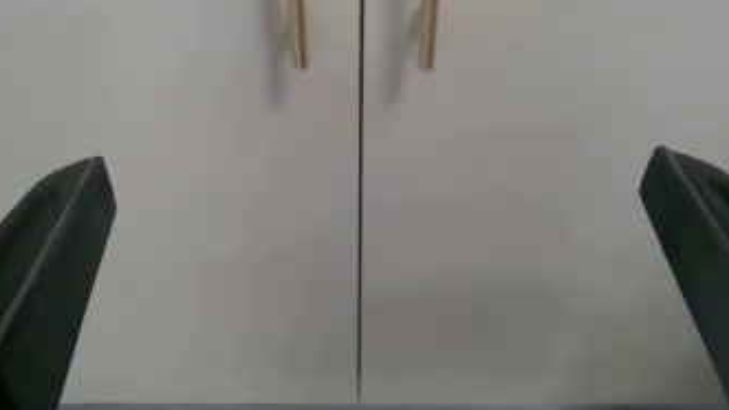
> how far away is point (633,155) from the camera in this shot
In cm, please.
approximately 49.8 centimetres
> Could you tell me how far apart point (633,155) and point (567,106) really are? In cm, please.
approximately 7.0 centimetres
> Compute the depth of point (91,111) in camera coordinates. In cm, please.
approximately 44.3 centimetres
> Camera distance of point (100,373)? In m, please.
approximately 0.664 metres
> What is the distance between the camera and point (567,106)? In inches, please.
approximately 18.3 inches
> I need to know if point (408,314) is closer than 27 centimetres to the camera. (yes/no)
no
